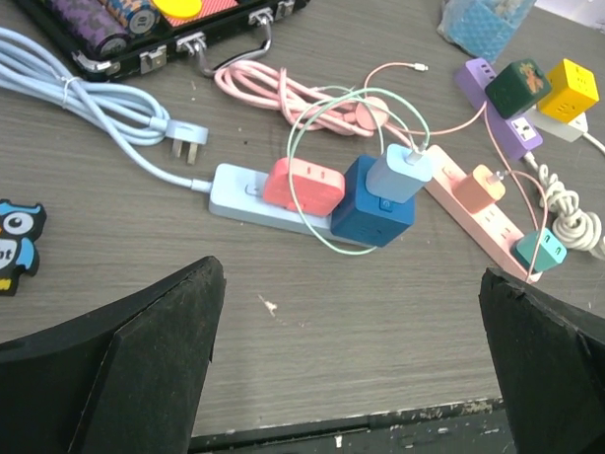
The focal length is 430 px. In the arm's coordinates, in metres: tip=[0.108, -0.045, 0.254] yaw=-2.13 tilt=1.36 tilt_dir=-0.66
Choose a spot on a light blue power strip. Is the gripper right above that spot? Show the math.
Light blue power strip: pixel (238, 191)
Spot straight below the gripper: (234, 364)
Gap right in the picture ≈ -0.019 m
Gap up in the picture ≈ 0.146 m
Picture right, in the arm's axes = (cos(yaw), sin(yaw)) = (cos(-2.13), sin(-2.13)) = (-0.531, -0.848)
Picture up, in the arm's axes = (-sin(yaw), cos(yaw)) = (0.848, -0.531)
Move = gap right × picture right + gap up × picture up = -0.019 × (-0.531, -0.848) + 0.146 × (0.848, -0.531) = (0.134, -0.061) m
New position = tip + move = (0.108, -0.045) + (0.134, -0.061) = (0.242, -0.106) m
Distance to move = √(0.134² + (-0.061)²) = 0.147 m
Lined up (within 0.02 m)? 0.147 ≥ 0.02, so no
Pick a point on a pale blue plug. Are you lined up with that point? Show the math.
Pale blue plug: pixel (396, 173)
Spot straight below the gripper: (234, 364)
Gap right in the picture ≈ 0.090 m
Gap up in the picture ≈ 0.137 m
Picture right, in the arm's axes = (cos(yaw), sin(yaw)) = (cos(-2.13), sin(-2.13)) = (-0.531, -0.848)
Picture up, in the arm's axes = (-sin(yaw), cos(yaw)) = (0.848, -0.531)
Move = gap right × picture right + gap up × picture up = 0.090 × (-0.531, -0.848) + 0.137 × (0.848, -0.531) = (0.068, -0.149) m
New position = tip + move = (0.108, -0.045) + (0.068, -0.149) = (0.176, -0.194) m
Distance to move = √(0.068² + (-0.149)²) = 0.164 m
Lined up (within 0.02 m)? 0.164 ≥ 0.02, so no
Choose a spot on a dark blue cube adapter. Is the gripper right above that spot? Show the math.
Dark blue cube adapter: pixel (369, 218)
Spot straight below the gripper: (234, 364)
Gap right in the picture ≈ 0.089 m
Gap up in the picture ≈ 0.117 m
Picture right, in the arm's axes = (cos(yaw), sin(yaw)) = (cos(-2.13), sin(-2.13)) = (-0.531, -0.848)
Picture up, in the arm's axes = (-sin(yaw), cos(yaw)) = (0.848, -0.531)
Move = gap right × picture right + gap up × picture up = 0.089 × (-0.531, -0.848) + 0.117 × (0.848, -0.531) = (0.052, -0.138) m
New position = tip + move = (0.108, -0.045) + (0.052, -0.138) = (0.160, -0.183) m
Distance to move = √(0.052² + (-0.138)²) = 0.147 m
Lined up (within 0.02 m)? 0.147 ≥ 0.02, so no
